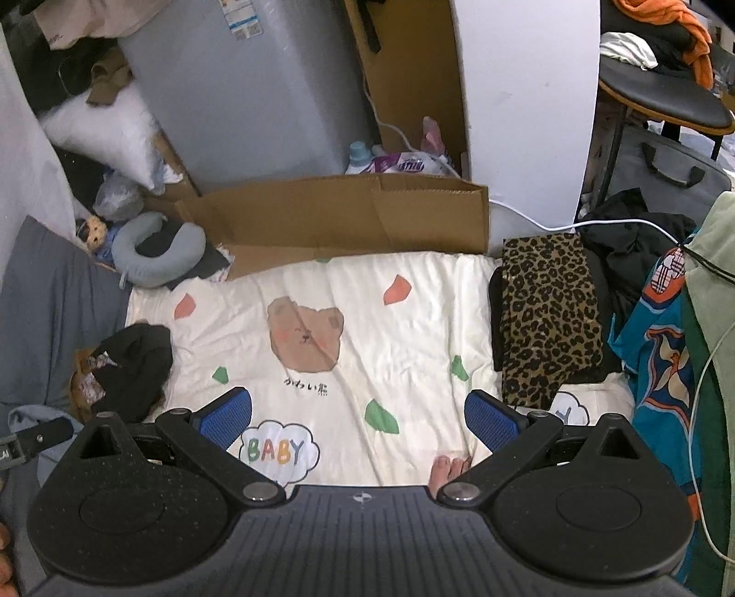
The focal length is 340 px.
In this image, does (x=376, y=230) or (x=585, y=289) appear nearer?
(x=585, y=289)

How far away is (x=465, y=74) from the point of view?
1.463 ft

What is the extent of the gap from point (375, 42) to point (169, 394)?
39.86 inches

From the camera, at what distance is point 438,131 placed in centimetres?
71.3

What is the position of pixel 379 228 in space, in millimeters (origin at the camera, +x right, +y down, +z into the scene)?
(27, -202, 784)

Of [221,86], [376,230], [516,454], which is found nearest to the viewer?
[516,454]

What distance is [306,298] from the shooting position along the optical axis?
2.591ft

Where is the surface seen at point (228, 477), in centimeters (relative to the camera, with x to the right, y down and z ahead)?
(-2.9, 3.4, 6.1)

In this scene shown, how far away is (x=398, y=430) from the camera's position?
59.4 cm

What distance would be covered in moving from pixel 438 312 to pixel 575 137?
455 millimetres

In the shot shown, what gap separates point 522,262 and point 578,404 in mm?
300

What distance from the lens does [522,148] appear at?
21.15 inches

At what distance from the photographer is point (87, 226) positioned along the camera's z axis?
66.8cm

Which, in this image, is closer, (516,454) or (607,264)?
(516,454)

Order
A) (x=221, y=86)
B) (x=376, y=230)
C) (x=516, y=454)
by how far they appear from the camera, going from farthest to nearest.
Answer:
1. (x=376, y=230)
2. (x=221, y=86)
3. (x=516, y=454)

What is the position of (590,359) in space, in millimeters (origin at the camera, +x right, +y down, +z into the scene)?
(404, 82, 527)

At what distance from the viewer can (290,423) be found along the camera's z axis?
2.111ft

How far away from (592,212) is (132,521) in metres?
0.933

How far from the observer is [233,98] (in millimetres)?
585

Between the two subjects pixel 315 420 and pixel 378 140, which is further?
pixel 378 140

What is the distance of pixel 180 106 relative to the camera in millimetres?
593

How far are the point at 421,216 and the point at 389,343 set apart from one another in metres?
0.280

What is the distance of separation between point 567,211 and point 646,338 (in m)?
0.331
